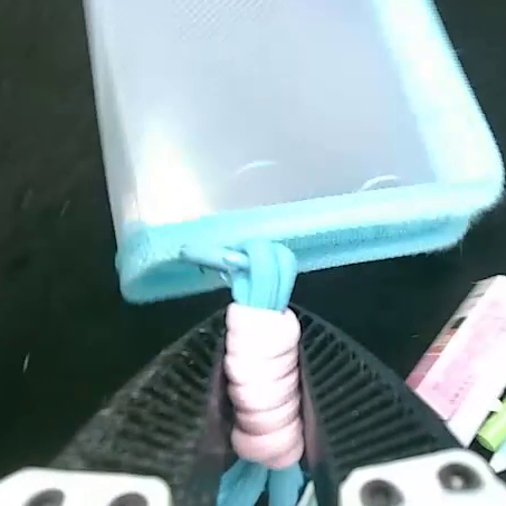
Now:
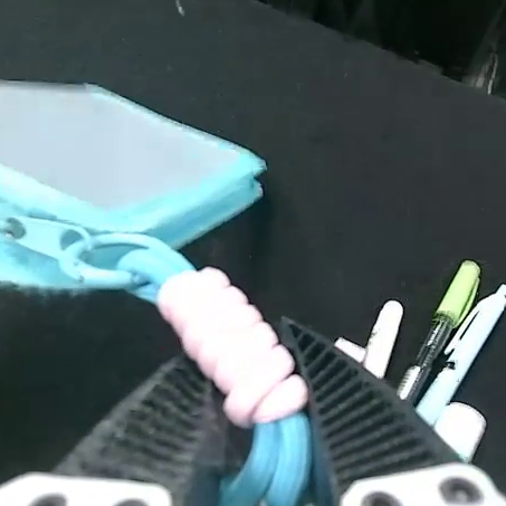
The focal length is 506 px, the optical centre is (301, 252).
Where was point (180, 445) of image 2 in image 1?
on the gripper
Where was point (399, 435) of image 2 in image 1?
on the gripper
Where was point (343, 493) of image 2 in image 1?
on the gripper
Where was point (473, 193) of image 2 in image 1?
out of view
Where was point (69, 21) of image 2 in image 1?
out of view
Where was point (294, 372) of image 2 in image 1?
moved
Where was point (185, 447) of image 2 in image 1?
on the gripper
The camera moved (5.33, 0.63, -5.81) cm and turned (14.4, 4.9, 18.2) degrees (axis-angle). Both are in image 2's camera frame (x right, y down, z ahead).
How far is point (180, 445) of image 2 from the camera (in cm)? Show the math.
In image 1: it moves with the camera, so can't triangulate
Estimated depth ≈ 8.6 cm
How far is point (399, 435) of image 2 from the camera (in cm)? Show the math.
In image 1: it moves with the camera, so can't triangulate
Estimated depth ≈ 8.9 cm
